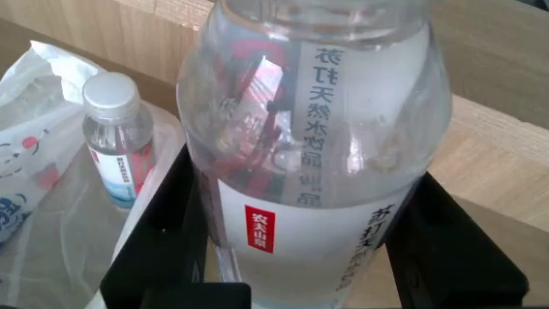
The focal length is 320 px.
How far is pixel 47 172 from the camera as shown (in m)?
0.356

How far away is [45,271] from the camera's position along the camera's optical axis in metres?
0.314

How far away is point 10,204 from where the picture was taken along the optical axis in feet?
1.068

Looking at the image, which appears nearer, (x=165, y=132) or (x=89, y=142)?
(x=89, y=142)

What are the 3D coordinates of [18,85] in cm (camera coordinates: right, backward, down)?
(-26.1, -30.6, -7.0)

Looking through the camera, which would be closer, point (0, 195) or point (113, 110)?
point (113, 110)

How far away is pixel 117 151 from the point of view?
275mm

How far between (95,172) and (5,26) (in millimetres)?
310

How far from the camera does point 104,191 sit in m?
0.371

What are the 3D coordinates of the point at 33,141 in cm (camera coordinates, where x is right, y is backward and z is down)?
(-26.6, -33.2, -1.4)

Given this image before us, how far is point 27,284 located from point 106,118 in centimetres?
20.4

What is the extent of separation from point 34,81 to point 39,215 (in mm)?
148

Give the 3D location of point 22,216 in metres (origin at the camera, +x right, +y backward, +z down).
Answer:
(-0.277, -0.333, 0.068)

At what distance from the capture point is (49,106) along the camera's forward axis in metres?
0.346

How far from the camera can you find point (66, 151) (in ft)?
1.217

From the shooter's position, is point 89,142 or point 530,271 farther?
point 530,271

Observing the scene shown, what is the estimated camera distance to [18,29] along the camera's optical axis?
467mm

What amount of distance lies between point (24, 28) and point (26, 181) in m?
0.287

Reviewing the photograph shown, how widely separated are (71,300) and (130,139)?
0.178 meters

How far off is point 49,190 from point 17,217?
1.62 inches

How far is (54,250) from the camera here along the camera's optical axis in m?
0.326
